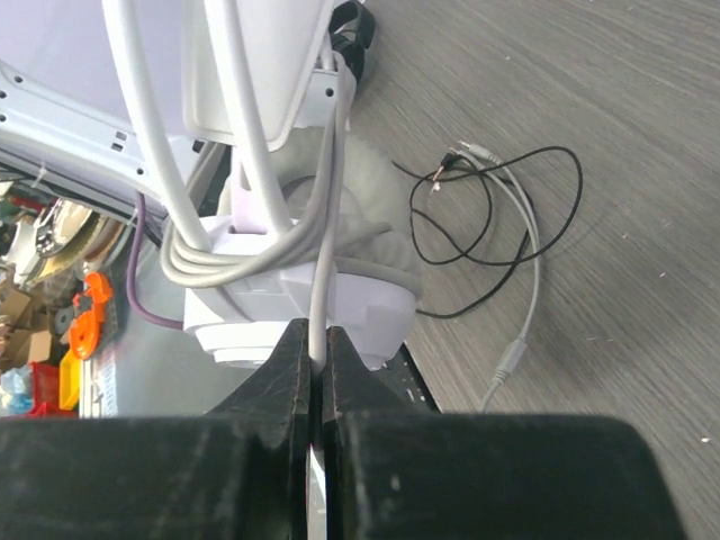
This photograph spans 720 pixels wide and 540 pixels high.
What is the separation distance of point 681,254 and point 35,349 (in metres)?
3.334

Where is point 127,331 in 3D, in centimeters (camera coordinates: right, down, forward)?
(-38.2, 10.1, 77.2)

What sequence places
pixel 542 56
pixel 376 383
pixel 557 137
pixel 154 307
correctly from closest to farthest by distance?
pixel 376 383
pixel 557 137
pixel 542 56
pixel 154 307

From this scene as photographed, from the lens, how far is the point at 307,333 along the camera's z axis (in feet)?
0.426

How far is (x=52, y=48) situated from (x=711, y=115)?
696 mm

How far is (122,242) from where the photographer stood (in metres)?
0.842

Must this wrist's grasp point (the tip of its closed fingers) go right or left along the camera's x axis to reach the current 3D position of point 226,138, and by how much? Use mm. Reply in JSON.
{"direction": "left", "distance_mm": 24}

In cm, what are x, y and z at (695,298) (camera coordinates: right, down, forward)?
(19.2, 1.7, 29.0)

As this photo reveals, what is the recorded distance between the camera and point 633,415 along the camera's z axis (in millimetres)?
291

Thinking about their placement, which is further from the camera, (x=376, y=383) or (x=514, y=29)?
(x=514, y=29)

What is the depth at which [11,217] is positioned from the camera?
46.68 inches

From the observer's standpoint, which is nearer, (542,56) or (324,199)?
(324,199)

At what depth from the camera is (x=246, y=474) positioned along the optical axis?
0.038 m

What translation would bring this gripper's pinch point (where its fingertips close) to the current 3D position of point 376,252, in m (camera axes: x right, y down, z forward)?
(0.019, -0.026, 0.033)

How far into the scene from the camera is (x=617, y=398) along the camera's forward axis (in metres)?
0.299

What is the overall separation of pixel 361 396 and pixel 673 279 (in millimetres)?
283

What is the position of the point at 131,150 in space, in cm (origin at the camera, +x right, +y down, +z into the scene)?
(-19.6, -10.2, 40.3)

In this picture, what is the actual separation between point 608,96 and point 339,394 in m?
0.365

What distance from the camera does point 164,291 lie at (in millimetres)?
728

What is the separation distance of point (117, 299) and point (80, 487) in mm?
880

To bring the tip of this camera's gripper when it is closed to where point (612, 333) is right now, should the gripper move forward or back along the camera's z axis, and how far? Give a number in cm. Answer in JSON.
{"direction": "forward", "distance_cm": 16.4}

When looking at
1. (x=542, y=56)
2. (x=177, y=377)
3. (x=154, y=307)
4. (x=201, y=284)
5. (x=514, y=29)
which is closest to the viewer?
(x=201, y=284)

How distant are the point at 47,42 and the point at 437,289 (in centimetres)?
57.7

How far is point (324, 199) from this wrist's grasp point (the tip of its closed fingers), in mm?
42

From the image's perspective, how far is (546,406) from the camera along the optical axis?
0.324 m

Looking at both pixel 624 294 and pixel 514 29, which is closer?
pixel 624 294

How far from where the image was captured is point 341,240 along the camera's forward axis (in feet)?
0.561
